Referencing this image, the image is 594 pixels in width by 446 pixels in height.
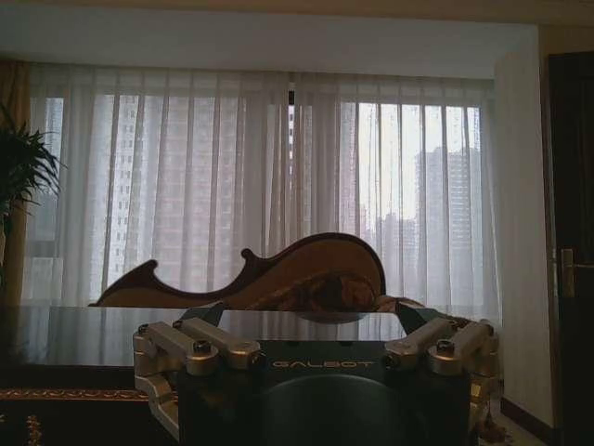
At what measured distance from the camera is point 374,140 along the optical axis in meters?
2.830

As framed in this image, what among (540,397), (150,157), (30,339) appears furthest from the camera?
(150,157)

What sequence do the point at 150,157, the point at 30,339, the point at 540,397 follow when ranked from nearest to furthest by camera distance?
the point at 30,339 < the point at 540,397 < the point at 150,157

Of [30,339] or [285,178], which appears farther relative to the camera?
[285,178]

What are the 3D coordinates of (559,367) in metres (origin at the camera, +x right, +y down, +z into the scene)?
(1.288, 0.697, 1.750)

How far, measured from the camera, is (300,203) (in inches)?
108.05

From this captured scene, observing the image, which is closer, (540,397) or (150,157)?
(540,397)

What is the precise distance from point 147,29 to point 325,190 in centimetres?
156.5

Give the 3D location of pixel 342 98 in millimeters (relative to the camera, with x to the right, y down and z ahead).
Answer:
(378, -984, 2854)

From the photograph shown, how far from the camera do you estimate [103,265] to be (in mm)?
2625

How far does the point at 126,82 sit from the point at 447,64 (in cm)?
234.6

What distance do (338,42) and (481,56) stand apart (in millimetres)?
941

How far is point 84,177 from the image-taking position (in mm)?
2688

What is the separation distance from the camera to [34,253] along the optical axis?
103.75 inches

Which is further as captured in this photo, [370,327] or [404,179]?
[404,179]

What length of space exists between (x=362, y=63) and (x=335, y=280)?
1.547 m

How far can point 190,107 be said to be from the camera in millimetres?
2766

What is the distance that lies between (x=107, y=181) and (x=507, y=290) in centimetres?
282.5

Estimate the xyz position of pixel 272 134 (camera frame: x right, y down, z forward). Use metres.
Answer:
(-0.164, -0.690, 2.789)

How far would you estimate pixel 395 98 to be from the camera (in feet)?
9.401

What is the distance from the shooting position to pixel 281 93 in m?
2.821

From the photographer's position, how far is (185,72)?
9.150ft

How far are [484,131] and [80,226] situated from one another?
3.170 meters
